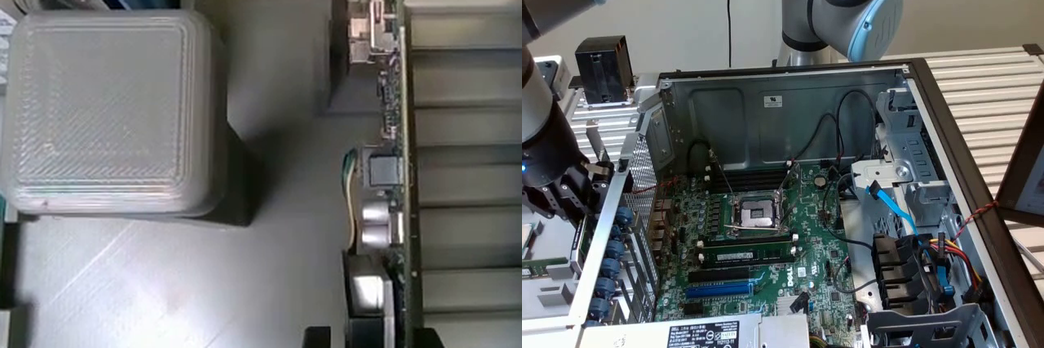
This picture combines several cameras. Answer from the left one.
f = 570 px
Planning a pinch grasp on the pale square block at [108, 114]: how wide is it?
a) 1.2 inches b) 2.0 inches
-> a) 1.2 inches
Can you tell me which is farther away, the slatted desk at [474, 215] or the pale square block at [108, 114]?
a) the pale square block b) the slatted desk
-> b) the slatted desk
